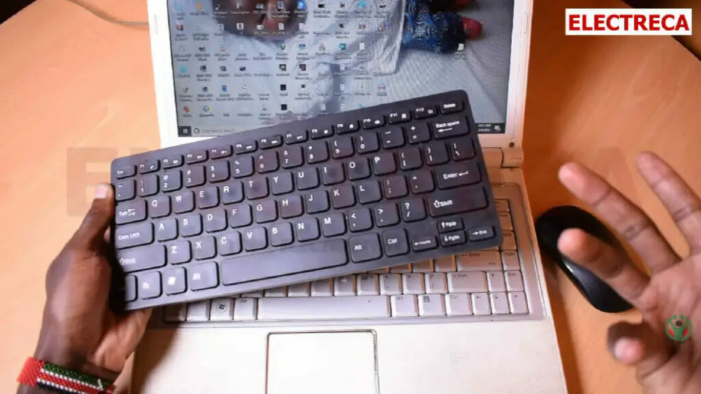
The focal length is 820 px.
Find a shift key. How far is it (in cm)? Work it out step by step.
Location: (456, 201)
Endpoints: (428, 206), (486, 195)
Size in pixels = √((486 - 428)² + (206 - 195)²) = 59 px
True size ≈ 4.4 cm
Depth = focal length · true size / size in pixels = 820 · 4.4 / 59 = 61.2 cm
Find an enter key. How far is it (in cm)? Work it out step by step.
Location: (458, 175)
Endpoints: (437, 178), (478, 171)
Size in pixels = √((478 - 437)² + (178 - 171)²) = 42 px
True size ≈ 3.3 cm
Depth = focal length · true size / size in pixels = 820 · 3.3 / 42 = 64.4 cm
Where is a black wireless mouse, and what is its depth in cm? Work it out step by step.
Location: (572, 269)
Endpoints: (552, 208), (615, 312)
Size in pixels = √((615 - 552)² + (312 - 208)²) = 122 px
True size ≈ 9.9 cm
Depth = focal length · true size / size in pixels = 820 · 9.9 / 122 = 66.5 cm
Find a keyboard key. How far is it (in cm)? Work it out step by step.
Location: (324, 308)
Endpoints: (258, 310), (388, 307)
Size in pixels = √((388 - 258)² + (310 - 307)²) = 130 px
True size ≈ 10.4 cm
Depth = focal length · true size / size in pixels = 820 · 10.4 / 130 = 65.6 cm
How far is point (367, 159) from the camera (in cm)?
64.5
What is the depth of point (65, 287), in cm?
61.5
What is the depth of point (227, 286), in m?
0.621
